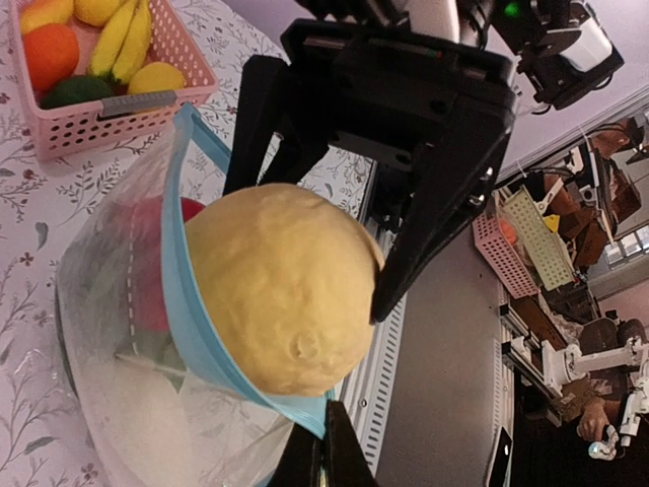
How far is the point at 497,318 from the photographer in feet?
2.527

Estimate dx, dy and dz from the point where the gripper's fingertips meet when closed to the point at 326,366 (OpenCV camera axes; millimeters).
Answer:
(1, -15, 2)

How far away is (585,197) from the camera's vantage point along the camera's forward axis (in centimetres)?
72.1

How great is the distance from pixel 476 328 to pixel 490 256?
0.760ft

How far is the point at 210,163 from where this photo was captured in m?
0.404

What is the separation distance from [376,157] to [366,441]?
0.363 metres

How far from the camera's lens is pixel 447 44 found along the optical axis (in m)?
0.105

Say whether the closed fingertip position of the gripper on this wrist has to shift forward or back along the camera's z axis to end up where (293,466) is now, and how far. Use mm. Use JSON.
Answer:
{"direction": "back", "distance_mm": 32}

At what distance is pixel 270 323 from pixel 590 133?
866 mm

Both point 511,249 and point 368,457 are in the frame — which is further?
point 511,249

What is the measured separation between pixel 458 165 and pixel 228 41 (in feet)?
1.920

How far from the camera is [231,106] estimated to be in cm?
47.1

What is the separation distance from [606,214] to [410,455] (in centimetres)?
68.4

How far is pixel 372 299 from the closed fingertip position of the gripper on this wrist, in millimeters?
39

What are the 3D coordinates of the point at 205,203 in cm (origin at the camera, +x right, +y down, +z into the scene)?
(-13.3, -4.1, 38.0)

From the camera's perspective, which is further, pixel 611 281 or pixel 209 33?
pixel 611 281

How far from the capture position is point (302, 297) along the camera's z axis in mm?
94

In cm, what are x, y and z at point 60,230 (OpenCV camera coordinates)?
(-24.1, -0.8, 25.7)

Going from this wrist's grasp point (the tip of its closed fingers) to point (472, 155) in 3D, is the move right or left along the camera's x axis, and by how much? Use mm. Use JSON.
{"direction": "right", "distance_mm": 45}

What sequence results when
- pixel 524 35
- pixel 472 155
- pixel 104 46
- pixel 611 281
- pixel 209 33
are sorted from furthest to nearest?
pixel 611 281, pixel 209 33, pixel 104 46, pixel 524 35, pixel 472 155

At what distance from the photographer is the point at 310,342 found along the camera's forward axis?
3.65 inches

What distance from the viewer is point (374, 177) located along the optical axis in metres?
0.636

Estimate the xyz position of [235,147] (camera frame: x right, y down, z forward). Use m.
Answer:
(-0.034, -0.036, 0.131)

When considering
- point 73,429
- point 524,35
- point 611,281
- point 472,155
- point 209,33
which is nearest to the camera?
point 472,155

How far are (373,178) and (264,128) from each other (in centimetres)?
52.3

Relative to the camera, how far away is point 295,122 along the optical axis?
149 mm

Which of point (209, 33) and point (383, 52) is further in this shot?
point (209, 33)
